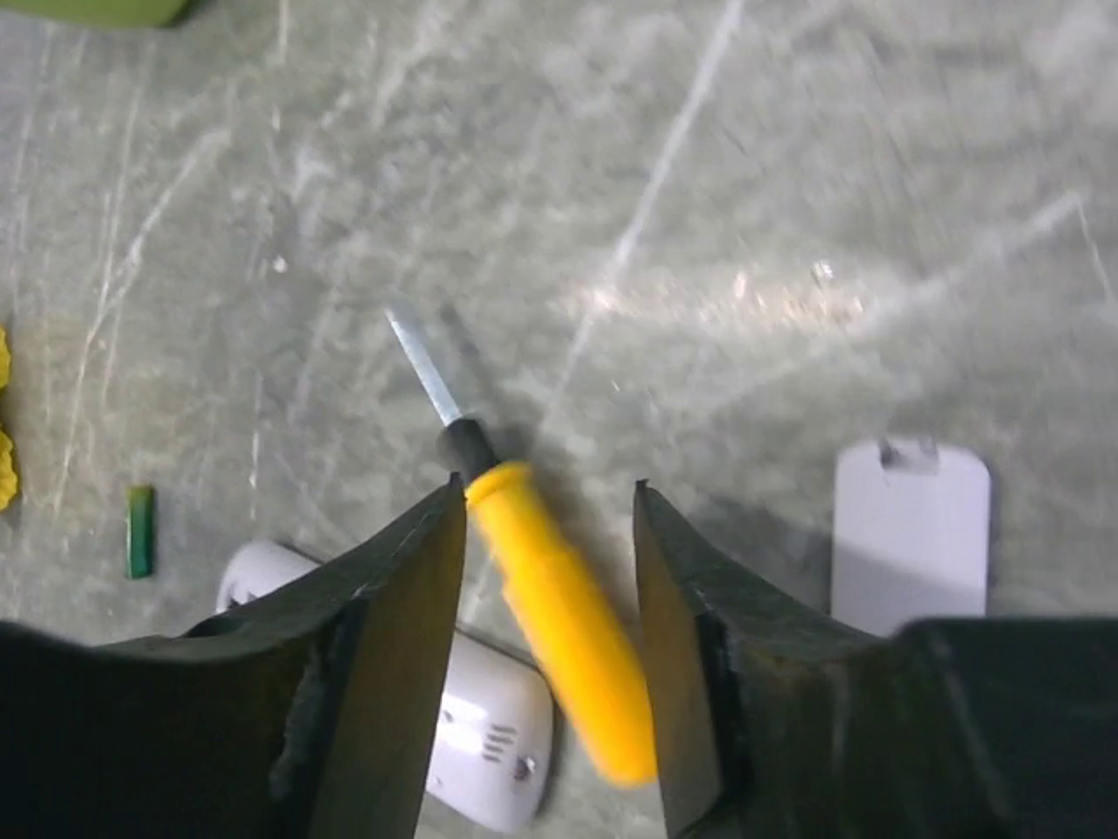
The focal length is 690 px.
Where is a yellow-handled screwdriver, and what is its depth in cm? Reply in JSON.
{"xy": [561, 612], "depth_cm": 16.9}
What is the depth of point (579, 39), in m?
0.183
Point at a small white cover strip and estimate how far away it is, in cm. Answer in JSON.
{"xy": [910, 532], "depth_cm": 13.1}
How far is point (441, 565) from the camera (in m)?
0.126
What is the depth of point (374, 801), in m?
0.086
